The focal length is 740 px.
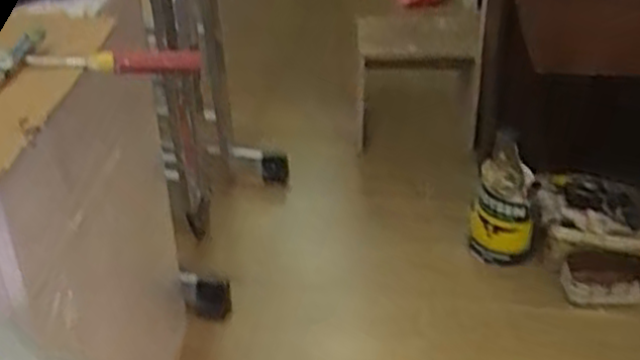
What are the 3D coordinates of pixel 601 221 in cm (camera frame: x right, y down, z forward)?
(62.9, 9.4, 165.6)

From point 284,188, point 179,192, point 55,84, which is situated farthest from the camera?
point 284,188

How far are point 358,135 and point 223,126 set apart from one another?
1.440 feet

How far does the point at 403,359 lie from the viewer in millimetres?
1762

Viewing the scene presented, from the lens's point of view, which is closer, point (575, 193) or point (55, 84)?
point (55, 84)

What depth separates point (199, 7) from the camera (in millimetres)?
1653

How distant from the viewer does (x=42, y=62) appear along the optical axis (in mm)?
808

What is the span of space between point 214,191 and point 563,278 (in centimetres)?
90.8

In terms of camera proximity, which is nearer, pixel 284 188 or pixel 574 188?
pixel 574 188

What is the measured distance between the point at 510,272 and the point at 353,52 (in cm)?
84.4

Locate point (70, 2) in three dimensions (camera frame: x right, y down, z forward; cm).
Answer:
(-34.4, -24.4, 101.3)

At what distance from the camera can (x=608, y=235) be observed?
1.656 meters

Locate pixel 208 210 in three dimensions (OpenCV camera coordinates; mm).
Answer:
(-288, 79, 1911)

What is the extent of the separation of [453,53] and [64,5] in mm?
1460

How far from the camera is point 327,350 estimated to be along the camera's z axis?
6.402 ft

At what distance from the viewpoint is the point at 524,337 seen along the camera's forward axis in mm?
1548

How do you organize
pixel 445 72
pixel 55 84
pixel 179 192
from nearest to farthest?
pixel 55 84 < pixel 179 192 < pixel 445 72

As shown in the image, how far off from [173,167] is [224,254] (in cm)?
39.4

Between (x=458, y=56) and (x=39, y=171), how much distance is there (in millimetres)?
1619

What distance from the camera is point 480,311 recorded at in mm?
1632

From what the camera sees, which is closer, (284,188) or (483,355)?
(483,355)

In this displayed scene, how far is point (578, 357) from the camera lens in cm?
155.7

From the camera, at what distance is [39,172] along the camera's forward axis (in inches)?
32.85
